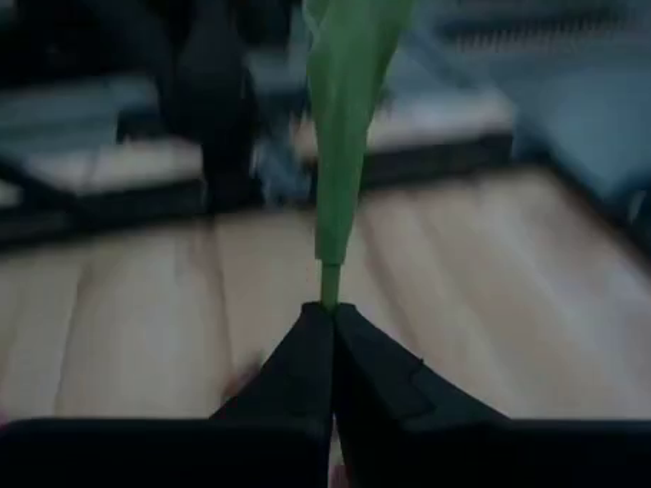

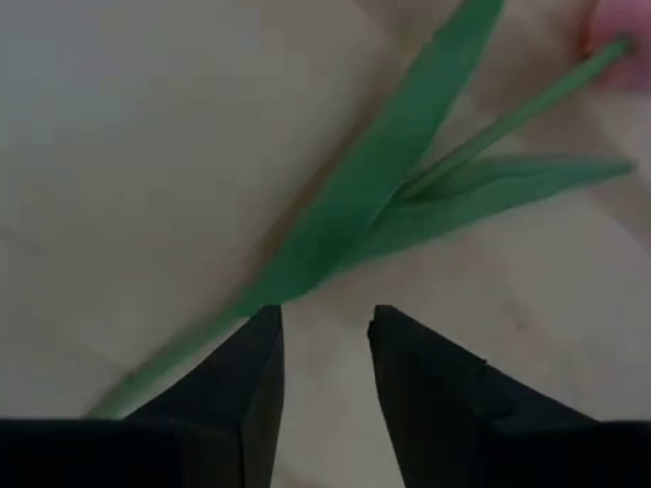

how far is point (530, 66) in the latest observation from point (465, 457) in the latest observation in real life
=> Point (465, 457) in the latest observation and point (530, 66) in the latest observation are 0.11 metres apart.
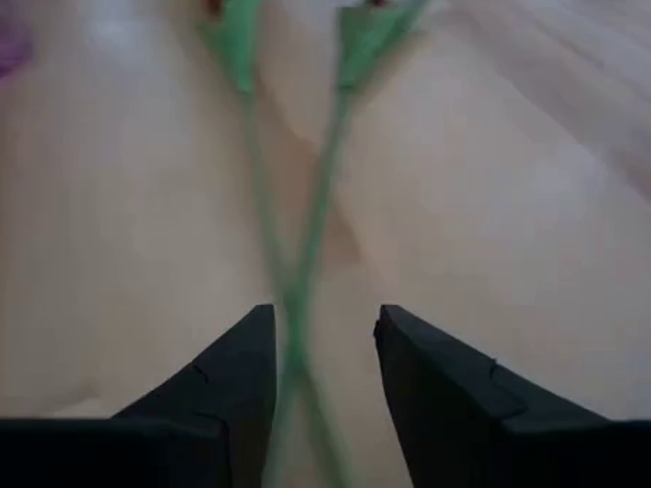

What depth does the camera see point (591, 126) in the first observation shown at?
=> Relative to the camera, point (591, 126) in the first observation shown sits at a depth of 2.28 metres.
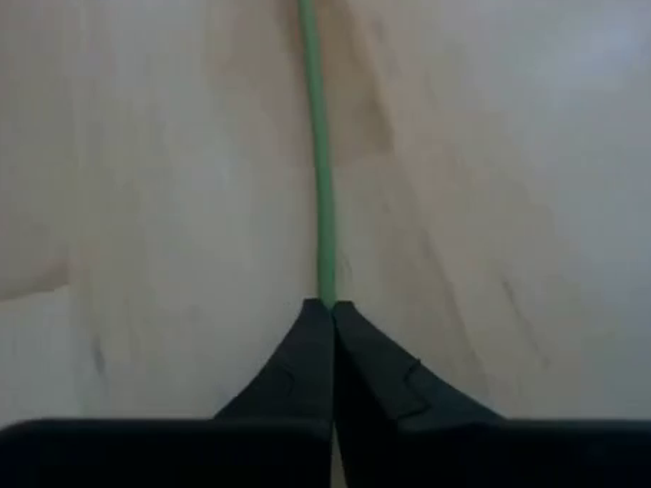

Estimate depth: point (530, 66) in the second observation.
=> Point (530, 66) in the second observation lies at roughly 0.13 metres from the camera.
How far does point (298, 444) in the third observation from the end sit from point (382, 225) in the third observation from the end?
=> Measured in 3D, the distance from point (382, 225) in the third observation from the end to point (298, 444) in the third observation from the end is 0.07 metres.
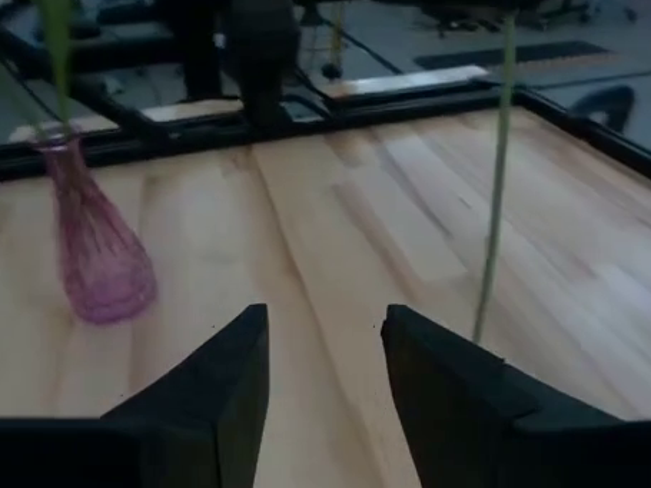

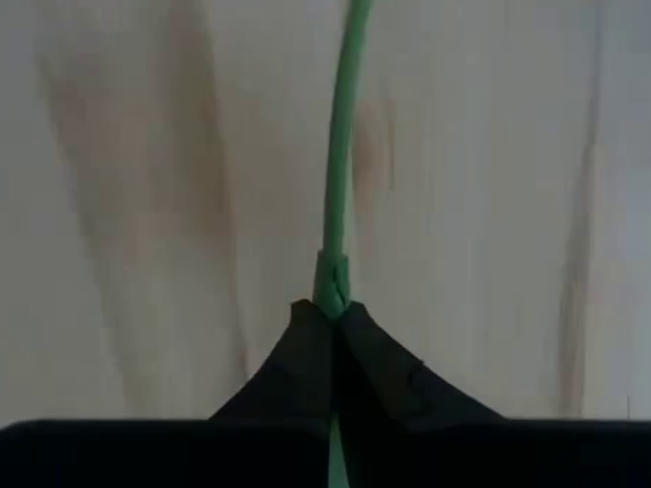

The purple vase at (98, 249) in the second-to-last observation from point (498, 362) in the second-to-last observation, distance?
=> Going straight from the purple vase at (98, 249) in the second-to-last observation to point (498, 362) in the second-to-last observation covers 0.31 metres.
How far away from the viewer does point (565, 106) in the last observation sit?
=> The range from the camera to point (565, 106) in the last observation is 0.16 metres.
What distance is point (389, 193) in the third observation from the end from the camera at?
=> The photo places point (389, 193) in the third observation from the end at a depth of 0.12 metres.
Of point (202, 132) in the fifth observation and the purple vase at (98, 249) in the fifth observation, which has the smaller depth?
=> Point (202, 132) in the fifth observation and the purple vase at (98, 249) in the fifth observation differ in depth, and the closer of them is the purple vase at (98, 249) in the fifth observation.
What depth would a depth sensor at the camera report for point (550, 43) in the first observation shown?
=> The photo places point (550, 43) in the first observation shown at a depth of 3.03 metres.
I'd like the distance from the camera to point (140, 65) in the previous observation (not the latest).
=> By my estimate, point (140, 65) in the previous observation (not the latest) is 0.84 metres from the camera.
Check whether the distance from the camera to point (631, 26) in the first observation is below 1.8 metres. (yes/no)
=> no
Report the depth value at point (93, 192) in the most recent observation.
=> The distance between the camera and point (93, 192) in the most recent observation comes out to 0.14 metres.
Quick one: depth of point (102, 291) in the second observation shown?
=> Point (102, 291) in the second observation shown appears at a camera distance of 0.11 metres.
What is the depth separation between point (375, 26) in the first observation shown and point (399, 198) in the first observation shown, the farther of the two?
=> The distance from the camera to point (399, 198) in the first observation shown exceeds that to point (375, 26) in the first observation shown by 0.41 metres.
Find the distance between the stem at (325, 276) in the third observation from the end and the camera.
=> The range from the camera to the stem at (325, 276) in the third observation from the end is 0.11 metres.
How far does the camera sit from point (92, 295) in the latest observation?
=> Point (92, 295) in the latest observation has a depth from the camera of 0.15 metres.
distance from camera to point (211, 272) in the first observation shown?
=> The distance between the camera and point (211, 272) in the first observation shown comes out to 0.43 metres.
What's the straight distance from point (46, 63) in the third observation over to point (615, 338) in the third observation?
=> The segment joining point (46, 63) in the third observation and point (615, 338) in the third observation has a length of 0.30 metres.
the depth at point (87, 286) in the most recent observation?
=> Relative to the camera, point (87, 286) in the most recent observation sits at a depth of 0.15 metres.
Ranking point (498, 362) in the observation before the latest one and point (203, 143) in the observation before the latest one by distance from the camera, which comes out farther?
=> Between point (498, 362) in the observation before the latest one and point (203, 143) in the observation before the latest one, the object deeper in the scene is point (203, 143) in the observation before the latest one.
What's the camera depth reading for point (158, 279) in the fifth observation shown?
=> Point (158, 279) in the fifth observation shown sits 0.38 metres from the camera.
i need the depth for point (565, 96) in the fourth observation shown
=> The distance from the camera to point (565, 96) in the fourth observation shown is 0.13 metres.
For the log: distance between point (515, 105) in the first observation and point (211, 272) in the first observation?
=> As the crow flies, point (515, 105) in the first observation to point (211, 272) in the first observation is 2.40 metres.
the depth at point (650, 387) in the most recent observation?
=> From the lens, point (650, 387) in the most recent observation is about 0.21 metres away.
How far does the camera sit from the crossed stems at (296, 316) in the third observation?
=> The estimated depth of the crossed stems at (296, 316) in the third observation from the camera is 0.15 metres.
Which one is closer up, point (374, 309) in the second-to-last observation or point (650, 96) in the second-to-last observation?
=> Comparing point (374, 309) in the second-to-last observation and point (650, 96) in the second-to-last observation, the smaller distance from the camera belongs to point (374, 309) in the second-to-last observation.
